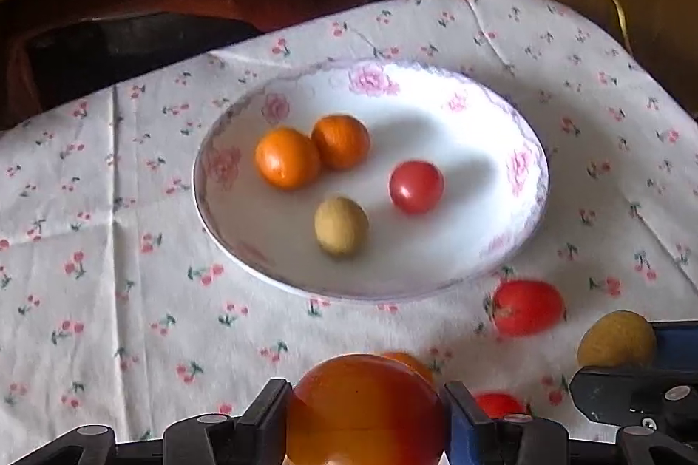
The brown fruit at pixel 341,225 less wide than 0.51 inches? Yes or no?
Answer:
no
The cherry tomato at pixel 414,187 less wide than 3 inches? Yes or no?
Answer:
yes
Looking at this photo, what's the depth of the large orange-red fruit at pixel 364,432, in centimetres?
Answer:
12.4 centimetres
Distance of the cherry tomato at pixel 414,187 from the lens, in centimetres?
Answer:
27.8 centimetres
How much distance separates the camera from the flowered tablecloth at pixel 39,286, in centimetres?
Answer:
26.6 centimetres
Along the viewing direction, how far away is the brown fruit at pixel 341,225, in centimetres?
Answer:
25.9 centimetres
